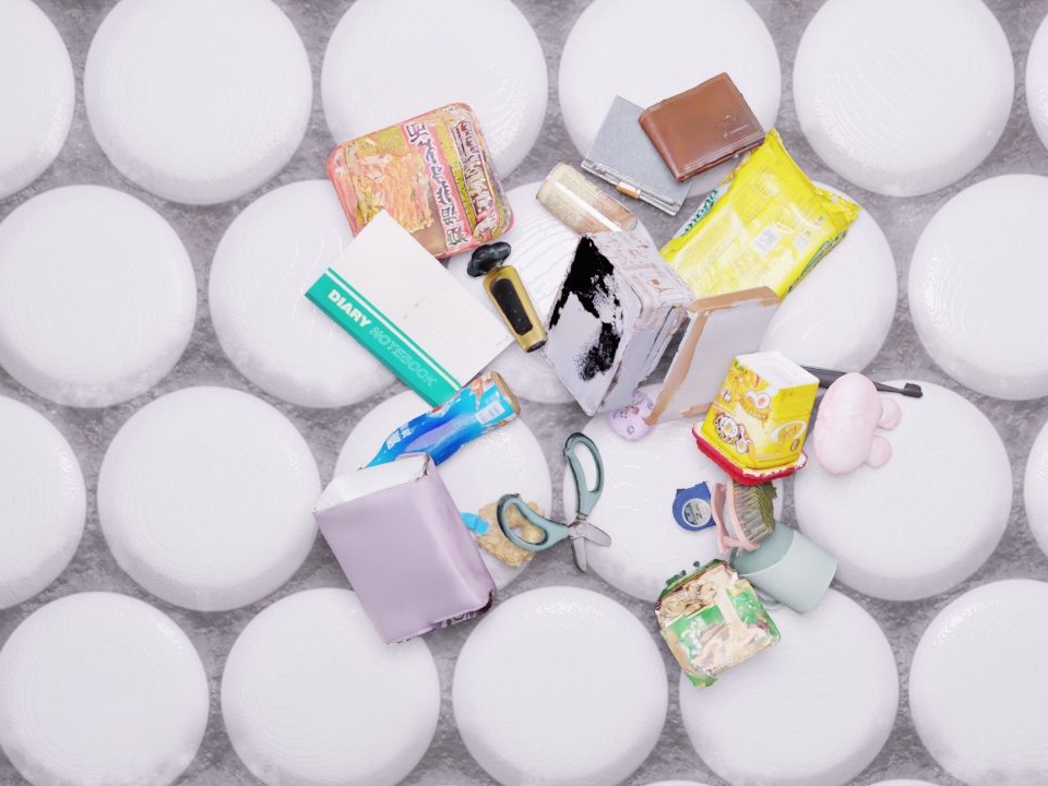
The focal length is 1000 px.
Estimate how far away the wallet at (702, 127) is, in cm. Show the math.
Edges: (656, 150), (748, 104)
Physical size across the view ≈ 12.0 cm
Apparent size = √((748 − 656)² + (150 − 104)²) = 103 px
Depth = focal length × physical size ÷ apparent size = 1000 × 12.0 ÷ 103 = 116.5 cm
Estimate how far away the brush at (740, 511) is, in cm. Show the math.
Edges: (727, 477), (727, 553)
Physical size across the view ≈ 8.9 cm
Apparent size = 553 − 477 = 76 px
Depth = focal length × physical size ÷ apparent size = 1000 × 8.9 ÷ 76 = 117.1 cm
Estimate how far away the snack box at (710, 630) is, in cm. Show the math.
Edges: (683, 572), (739, 664)
Physical size across the view ≈ 12.8 cm
Apparent size = √((739 − 683)² + (664 − 572)²) = 108 px
Depth = focal length × physical size ÷ apparent size = 1000 × 12.8 ÷ 108 = 118.5 cm
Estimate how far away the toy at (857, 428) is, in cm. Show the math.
Edges: (850, 372), (850, 472)
Physical size across the view ≈ 11.8 cm
Apparent size = 472 − 372 = 100 px
Depth = focal length × physical size ÷ apparent size = 1000 × 11.8 ÷ 100 = 118.0 cm
